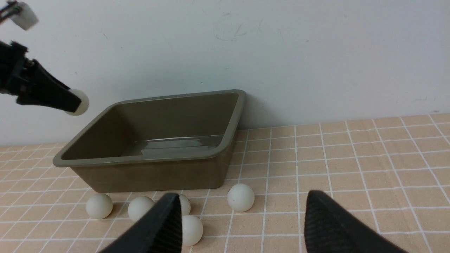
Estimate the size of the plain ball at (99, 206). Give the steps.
Physical size: about 4.0 cm
Opposite edges: (99, 193), (99, 219)
Size in the image = 219 - 193 = 26 px
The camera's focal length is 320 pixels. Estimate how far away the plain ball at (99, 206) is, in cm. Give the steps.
Distance = focal length * physical size / size in the image = 320 * 4.0 / 26 = 49.2 cm
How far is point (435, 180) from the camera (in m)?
0.448
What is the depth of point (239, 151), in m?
0.606
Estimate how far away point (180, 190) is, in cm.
53.7
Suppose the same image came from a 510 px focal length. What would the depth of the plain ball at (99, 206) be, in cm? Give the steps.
Distance = focal length * physical size / size in the image = 510 * 4.0 / 26 = 78.5 cm
